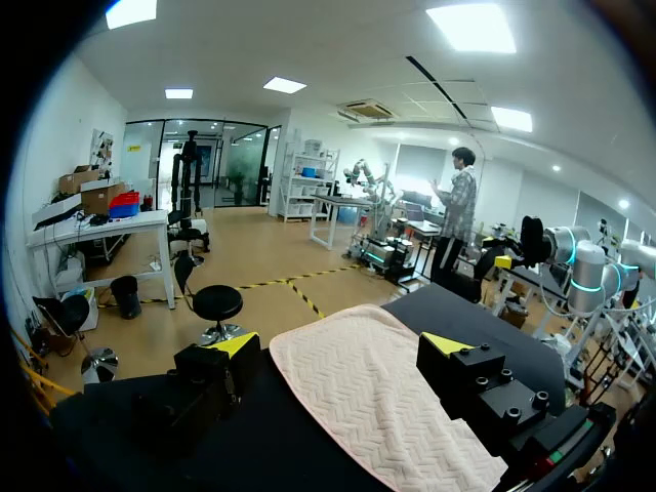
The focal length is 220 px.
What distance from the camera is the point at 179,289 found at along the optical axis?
1.654 m

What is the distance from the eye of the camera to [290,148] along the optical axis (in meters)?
4.064

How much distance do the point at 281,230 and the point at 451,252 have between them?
291.5cm

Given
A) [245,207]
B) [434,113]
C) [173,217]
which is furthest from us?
[245,207]

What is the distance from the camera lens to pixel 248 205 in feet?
16.800

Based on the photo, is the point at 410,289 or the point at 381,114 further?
the point at 381,114

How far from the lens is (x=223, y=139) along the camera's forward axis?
4.069m

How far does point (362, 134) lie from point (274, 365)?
5.581 metres

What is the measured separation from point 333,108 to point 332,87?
3.206 feet

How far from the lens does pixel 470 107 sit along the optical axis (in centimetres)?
204.8

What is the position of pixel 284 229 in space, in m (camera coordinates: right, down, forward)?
(-0.976, -0.486, 3.905)

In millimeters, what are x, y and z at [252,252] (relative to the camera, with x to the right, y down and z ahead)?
(-1130, -37, 2745)

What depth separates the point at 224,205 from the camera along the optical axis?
4746 millimetres

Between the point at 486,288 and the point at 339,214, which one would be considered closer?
the point at 486,288

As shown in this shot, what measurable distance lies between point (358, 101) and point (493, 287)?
12.450 feet

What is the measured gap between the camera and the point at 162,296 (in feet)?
4.842

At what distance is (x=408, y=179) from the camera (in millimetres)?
5514

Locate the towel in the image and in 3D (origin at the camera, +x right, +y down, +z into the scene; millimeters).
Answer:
[379, 410], at (74, 270, 303)
